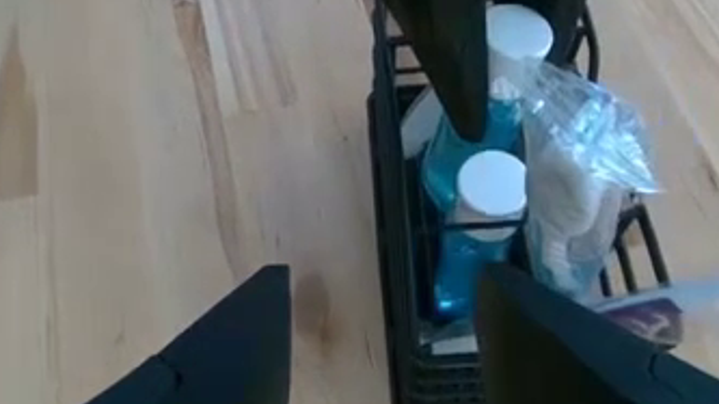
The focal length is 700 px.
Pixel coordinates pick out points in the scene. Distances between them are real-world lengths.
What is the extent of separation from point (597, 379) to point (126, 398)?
0.148 ft

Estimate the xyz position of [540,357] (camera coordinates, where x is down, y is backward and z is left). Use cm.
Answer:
(1.8, -8.2, -2.1)

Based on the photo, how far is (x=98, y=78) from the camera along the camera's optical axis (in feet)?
1.179

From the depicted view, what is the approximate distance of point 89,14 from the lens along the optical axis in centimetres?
37.9

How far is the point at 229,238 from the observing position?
31.8 cm

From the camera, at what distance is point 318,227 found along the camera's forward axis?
12.58 inches

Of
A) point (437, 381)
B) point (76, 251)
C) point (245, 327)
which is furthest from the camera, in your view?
point (76, 251)

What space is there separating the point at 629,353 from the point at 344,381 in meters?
0.223

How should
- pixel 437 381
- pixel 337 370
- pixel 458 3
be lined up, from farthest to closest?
pixel 337 370 → pixel 437 381 → pixel 458 3

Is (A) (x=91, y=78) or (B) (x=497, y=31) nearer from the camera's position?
(B) (x=497, y=31)

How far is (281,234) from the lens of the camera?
1.044 ft

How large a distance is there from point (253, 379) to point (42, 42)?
1.165 feet

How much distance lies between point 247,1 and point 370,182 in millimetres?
132

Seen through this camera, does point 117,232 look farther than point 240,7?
No

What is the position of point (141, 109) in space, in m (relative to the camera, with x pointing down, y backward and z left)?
(-0.048, -0.350, 0.112)

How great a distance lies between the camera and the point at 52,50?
0.368m

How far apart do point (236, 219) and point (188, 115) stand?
0.065 metres

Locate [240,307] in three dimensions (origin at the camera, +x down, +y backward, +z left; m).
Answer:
(0.013, -0.087, 0.015)

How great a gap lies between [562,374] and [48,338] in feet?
0.900

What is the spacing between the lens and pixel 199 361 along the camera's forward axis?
72 millimetres

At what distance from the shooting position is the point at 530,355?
0.279 ft

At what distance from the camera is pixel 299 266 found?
311mm

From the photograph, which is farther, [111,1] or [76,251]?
[111,1]
